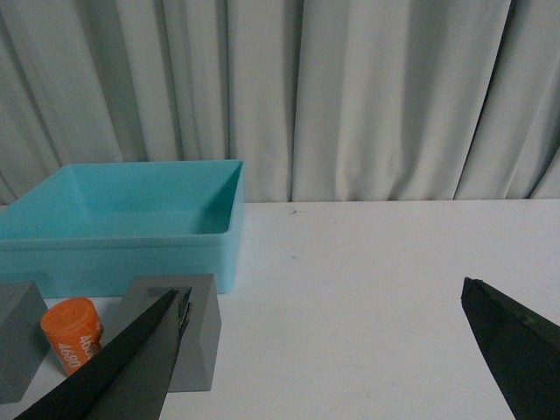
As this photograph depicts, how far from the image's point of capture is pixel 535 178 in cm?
68.4

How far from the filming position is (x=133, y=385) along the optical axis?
73 mm

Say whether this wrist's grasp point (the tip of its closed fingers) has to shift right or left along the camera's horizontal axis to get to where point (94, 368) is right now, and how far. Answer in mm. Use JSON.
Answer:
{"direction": "left", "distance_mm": 45}

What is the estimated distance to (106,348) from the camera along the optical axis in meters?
0.07

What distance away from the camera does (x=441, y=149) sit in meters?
0.64

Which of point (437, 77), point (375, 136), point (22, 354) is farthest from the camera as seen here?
point (375, 136)

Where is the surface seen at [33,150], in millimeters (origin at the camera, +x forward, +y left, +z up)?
(644, 460, 120)

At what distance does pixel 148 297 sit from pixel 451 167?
576 millimetres

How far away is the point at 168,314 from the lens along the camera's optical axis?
3.50 inches

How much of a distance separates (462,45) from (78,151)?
674mm

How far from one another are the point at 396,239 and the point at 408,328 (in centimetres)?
19.5

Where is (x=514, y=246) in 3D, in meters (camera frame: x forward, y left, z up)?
(0.566, -0.383, -0.053)

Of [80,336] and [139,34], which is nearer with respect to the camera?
[80,336]

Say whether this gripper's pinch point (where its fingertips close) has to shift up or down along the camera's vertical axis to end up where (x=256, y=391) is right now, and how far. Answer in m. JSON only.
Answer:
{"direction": "down", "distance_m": 0.161}

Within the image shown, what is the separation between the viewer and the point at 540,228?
60.9cm

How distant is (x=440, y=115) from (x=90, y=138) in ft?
2.03

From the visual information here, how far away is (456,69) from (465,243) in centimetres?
28.4

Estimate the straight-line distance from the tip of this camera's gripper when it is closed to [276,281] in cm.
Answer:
41.0

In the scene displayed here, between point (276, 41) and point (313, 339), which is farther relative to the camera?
point (276, 41)

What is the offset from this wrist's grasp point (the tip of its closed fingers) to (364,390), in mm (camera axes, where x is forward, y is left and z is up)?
(256, -79, -159)

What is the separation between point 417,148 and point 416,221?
0.445 feet

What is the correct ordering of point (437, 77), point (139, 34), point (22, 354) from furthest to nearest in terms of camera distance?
point (437, 77)
point (139, 34)
point (22, 354)

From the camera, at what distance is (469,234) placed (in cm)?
59.9

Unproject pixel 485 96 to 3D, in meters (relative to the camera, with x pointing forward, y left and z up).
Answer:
(0.591, -0.350, 0.201)

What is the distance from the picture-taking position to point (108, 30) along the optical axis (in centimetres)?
53.8

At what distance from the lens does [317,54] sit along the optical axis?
0.53 metres

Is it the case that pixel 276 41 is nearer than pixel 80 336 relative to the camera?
No
